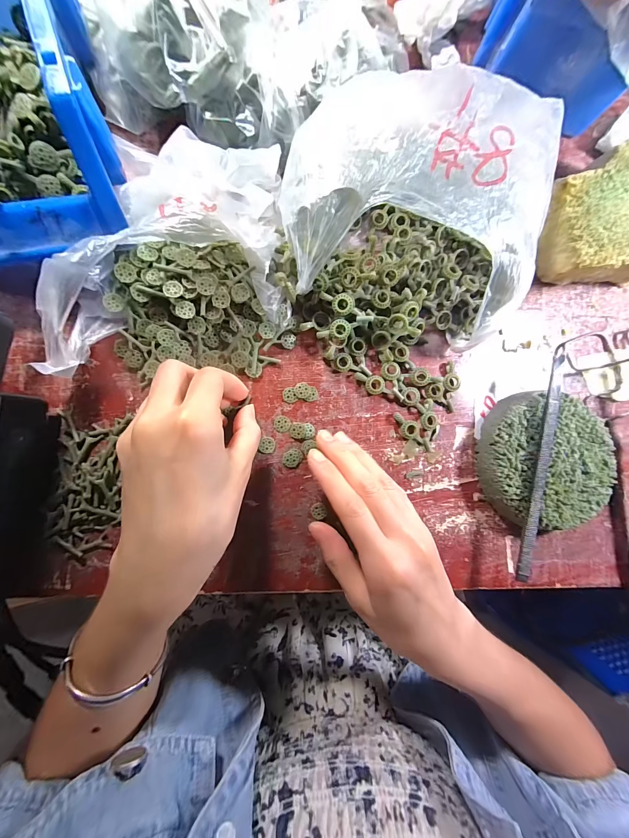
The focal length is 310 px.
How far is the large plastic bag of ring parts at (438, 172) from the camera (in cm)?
20.9
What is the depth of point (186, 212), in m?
0.158
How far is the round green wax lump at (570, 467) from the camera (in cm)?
23.9
